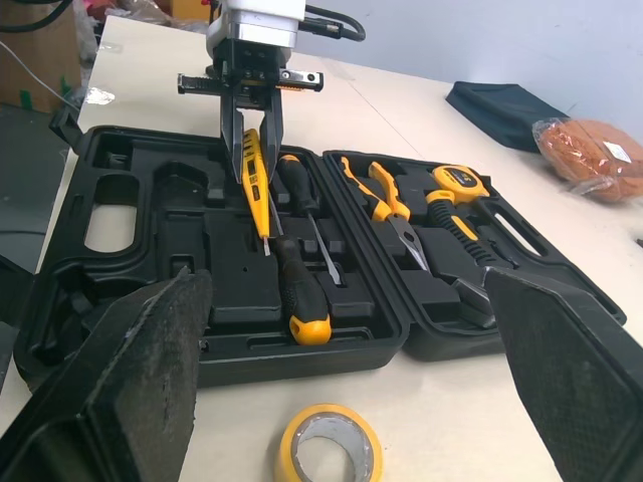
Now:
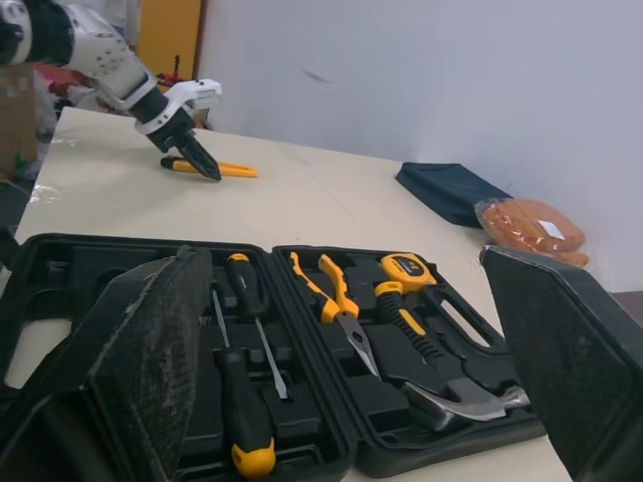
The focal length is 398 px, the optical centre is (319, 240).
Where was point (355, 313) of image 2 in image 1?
[406, 216]
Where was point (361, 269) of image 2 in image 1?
[412, 177]
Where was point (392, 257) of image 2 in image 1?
[444, 168]
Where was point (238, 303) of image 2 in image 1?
[291, 199]
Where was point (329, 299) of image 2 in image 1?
[380, 201]
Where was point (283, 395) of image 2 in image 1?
[337, 281]
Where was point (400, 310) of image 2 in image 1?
[452, 217]
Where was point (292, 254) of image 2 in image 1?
[343, 159]
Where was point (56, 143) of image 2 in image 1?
[104, 50]
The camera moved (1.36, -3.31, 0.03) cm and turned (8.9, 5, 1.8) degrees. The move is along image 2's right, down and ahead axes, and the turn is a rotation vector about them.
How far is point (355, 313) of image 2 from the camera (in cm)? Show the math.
In image 1: (406, 216)
Lens distortion: small
Without the rotation = (406, 216) rotated by (-8.9, -5, -1.8) degrees = (370, 276)
Shift in y = 276 − 313 = -37 px
Pixels from centre = 276 − 240 = 36 px
Depth = (focal length × move down − pixels from centre × move ahead) ÷ shift = (398 × (-3.31) − 36 × 0.03) ÷ (-37) = (-1317.38 − 1.08) ÷ (-37) = -1318.46 ÷ (-37) = 35.6 cm
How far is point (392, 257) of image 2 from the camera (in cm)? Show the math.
In image 1: (444, 168)
Lens distortion: small
Without the rotation = (444, 168) rotated by (-8.9, -5, -1.8) degrees = (404, 228)
Shift in y = 228 − 257 = -29 px
Pixels from centre = 228 − 240 = -12 px
Depth = (focal length × move down − pixels from centre × move ahead) ÷ shift = (398 × (-3.31) − (-12) × 0.03) ÷ (-29) = (-1317.38 − (-0.36)) ÷ (-29) = -1317.02 ÷ (-29) = 45.4 cm
